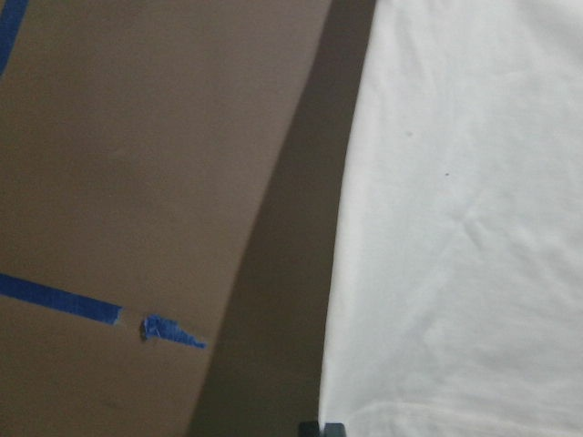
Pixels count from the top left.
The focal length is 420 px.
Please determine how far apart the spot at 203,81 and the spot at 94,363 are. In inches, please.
5.9 inches
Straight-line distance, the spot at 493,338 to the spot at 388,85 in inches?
5.9 inches
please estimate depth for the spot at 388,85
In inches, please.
8.9 inches
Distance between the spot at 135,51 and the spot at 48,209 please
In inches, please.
3.5 inches
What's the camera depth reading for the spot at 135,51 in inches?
8.3 inches
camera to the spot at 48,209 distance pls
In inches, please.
8.1 inches
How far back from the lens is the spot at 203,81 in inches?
8.5 inches
